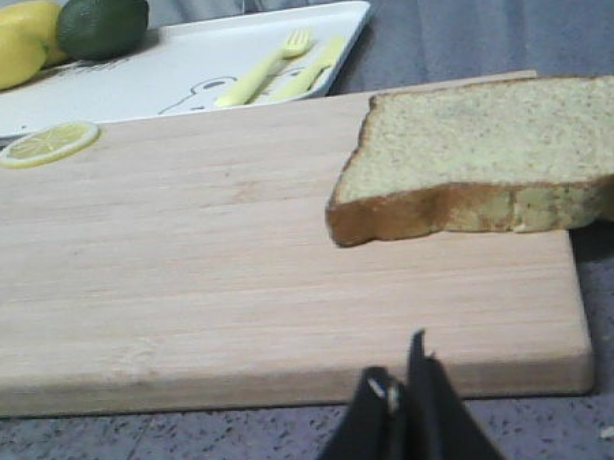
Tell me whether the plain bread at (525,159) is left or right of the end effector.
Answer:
right
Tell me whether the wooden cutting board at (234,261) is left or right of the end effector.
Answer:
left
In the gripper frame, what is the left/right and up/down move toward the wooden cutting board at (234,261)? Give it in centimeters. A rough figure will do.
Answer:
7 cm left, 3 cm down
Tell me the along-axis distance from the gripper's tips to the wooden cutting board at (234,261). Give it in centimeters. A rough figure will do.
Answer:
approx. 15 cm
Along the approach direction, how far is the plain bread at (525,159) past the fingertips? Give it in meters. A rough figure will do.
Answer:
approx. 0.16 m
